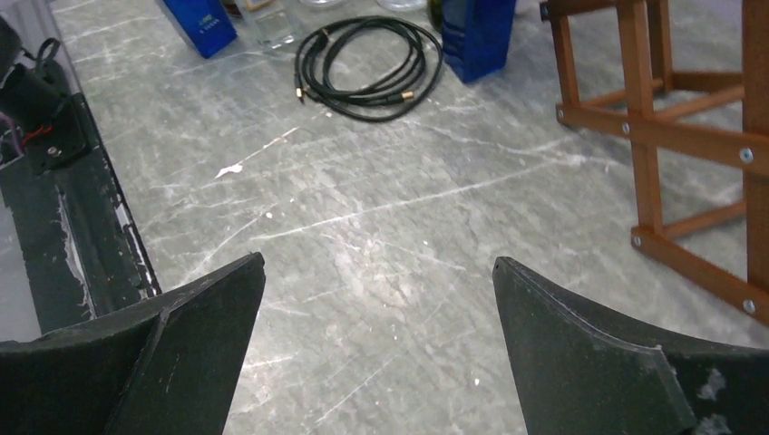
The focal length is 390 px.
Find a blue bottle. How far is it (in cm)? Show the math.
Location: (476, 29)
Endpoints: (442, 41), (509, 41)
Size in the image = 509 - 442 = 67 px
True size: about 7.5 cm
Distance = focal length * true size / size in the image = 390 * 7.5 / 67 = 43.7 cm
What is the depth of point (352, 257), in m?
0.395
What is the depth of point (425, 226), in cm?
40.0
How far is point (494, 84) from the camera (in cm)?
46.5
